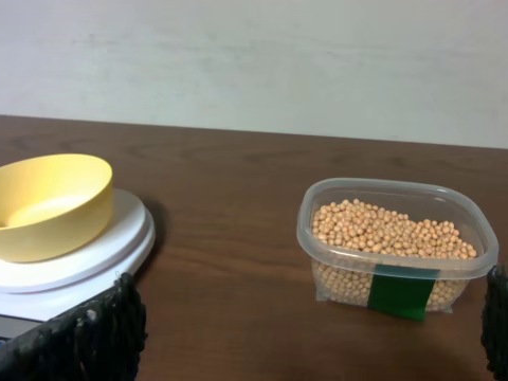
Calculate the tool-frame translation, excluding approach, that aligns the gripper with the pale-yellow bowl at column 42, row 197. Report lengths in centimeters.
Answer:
left: 25.7 centimetres, down: 7.3 centimetres
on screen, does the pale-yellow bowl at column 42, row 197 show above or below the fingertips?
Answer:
above
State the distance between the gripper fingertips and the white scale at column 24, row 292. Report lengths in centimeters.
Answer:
roughly 28.3 centimetres
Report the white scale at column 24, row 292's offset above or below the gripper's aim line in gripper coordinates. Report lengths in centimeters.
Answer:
down: 11.3 centimetres
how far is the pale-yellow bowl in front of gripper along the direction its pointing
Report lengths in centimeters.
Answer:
roughly 22.3 centimetres
